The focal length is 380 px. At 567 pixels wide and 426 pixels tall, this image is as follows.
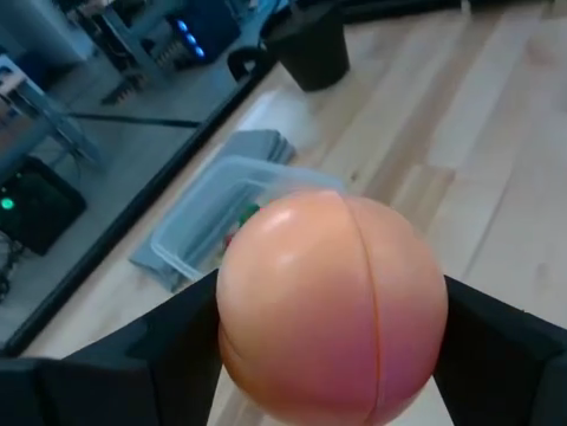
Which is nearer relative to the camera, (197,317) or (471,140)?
(197,317)

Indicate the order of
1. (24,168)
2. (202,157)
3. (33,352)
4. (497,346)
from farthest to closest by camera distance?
(24,168) > (202,157) > (33,352) > (497,346)

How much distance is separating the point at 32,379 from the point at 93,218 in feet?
10.092

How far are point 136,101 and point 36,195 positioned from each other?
1.583m

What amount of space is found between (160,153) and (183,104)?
0.601 metres

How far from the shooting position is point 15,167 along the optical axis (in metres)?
2.655

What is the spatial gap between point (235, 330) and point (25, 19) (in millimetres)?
5420

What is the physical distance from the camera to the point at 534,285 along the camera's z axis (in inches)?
10.36

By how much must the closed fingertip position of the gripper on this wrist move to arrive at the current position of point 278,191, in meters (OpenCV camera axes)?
(-0.015, -0.041, 0.260)

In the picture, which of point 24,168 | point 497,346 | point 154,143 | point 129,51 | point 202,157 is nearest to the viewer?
point 497,346

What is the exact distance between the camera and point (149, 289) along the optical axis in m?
0.454

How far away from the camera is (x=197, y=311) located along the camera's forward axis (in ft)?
0.255

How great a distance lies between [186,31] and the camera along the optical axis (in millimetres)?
3483

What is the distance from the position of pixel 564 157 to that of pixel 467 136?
0.086 m

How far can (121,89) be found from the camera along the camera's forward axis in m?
4.117

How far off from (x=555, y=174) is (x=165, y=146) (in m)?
2.907

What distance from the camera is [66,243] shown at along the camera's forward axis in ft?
9.066

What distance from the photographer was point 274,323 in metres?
0.073

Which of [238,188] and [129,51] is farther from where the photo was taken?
[129,51]

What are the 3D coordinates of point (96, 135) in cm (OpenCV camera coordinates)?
(-187.4, -77.4, 381.3)

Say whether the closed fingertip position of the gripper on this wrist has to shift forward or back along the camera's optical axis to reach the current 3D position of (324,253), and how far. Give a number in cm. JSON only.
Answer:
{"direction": "back", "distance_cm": 3.4}

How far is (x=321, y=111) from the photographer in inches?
20.49

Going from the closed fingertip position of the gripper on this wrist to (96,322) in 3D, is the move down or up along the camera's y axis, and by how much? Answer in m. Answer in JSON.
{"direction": "down", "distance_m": 0.113}

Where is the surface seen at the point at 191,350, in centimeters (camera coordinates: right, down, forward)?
(-1.8, 2.7, 7.4)

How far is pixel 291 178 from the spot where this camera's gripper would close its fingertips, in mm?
233

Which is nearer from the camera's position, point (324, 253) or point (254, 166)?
point (324, 253)

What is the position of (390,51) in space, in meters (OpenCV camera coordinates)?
(0.149, -0.225, 0.536)
